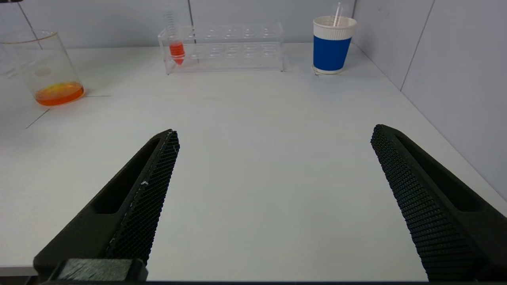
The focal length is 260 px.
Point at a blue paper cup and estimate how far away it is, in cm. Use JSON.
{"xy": [331, 37], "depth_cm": 45.0}
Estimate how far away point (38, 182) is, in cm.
29.6
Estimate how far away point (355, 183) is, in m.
0.285
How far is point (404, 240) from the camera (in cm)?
23.1
